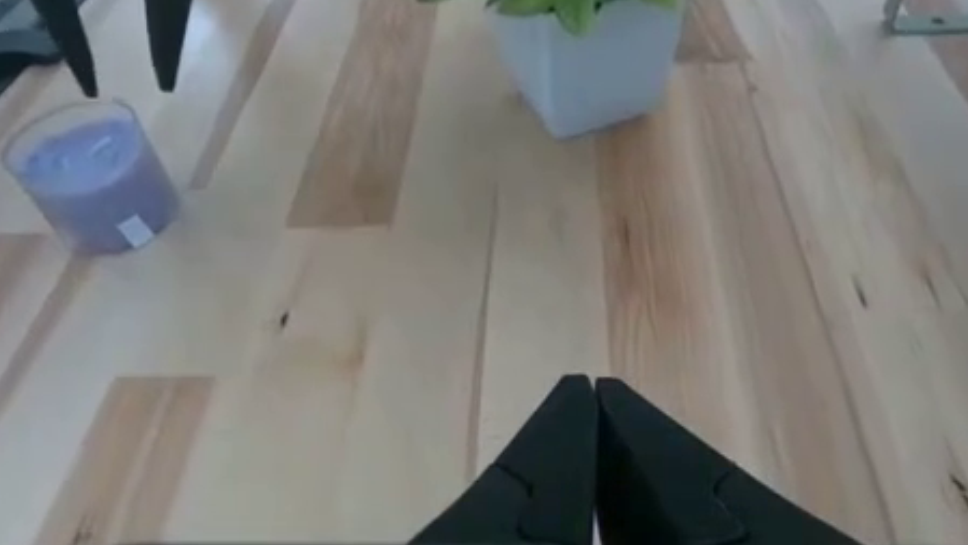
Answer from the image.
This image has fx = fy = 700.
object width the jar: 0.049 m
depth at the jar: 0.275 m
